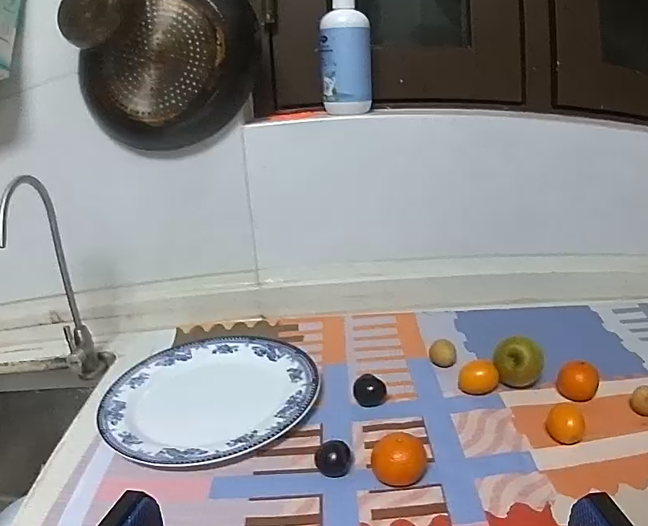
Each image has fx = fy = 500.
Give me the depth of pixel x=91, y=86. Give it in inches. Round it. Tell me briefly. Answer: That's 20 inches.
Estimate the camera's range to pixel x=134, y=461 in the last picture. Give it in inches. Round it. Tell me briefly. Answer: It's about 14 inches away.
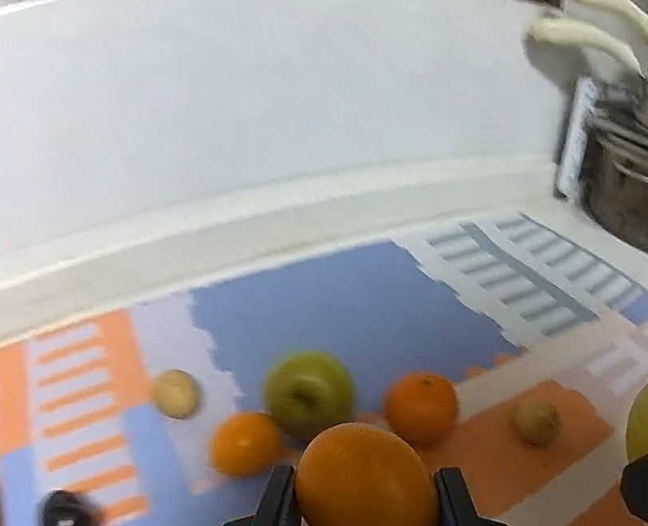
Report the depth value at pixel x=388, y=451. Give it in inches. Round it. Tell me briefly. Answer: That's 4 inches.
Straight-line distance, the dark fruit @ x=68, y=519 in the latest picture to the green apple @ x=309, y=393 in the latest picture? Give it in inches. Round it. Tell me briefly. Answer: My estimate is 5 inches.
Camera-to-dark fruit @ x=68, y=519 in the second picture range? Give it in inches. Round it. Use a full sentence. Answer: The dark fruit @ x=68, y=519 in the second picture sits about 7 inches away.
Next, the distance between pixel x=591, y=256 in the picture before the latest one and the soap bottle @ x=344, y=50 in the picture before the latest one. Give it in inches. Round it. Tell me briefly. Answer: Best guess: 17 inches.
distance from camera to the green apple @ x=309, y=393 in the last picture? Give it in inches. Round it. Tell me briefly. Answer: It's 9 inches away.
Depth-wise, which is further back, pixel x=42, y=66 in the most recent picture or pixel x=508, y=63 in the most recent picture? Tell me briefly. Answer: My answer is pixel x=508, y=63 in the most recent picture.
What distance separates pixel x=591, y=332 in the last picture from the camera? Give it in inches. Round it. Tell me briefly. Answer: Depth: 13 inches.
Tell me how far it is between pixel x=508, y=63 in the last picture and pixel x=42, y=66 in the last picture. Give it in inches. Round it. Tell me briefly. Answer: About 17 inches apart.
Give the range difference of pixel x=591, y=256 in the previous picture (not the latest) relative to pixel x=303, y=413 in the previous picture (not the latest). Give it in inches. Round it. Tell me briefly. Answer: Around 8 inches deeper.
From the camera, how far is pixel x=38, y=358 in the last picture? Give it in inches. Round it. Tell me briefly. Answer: Approximately 12 inches.
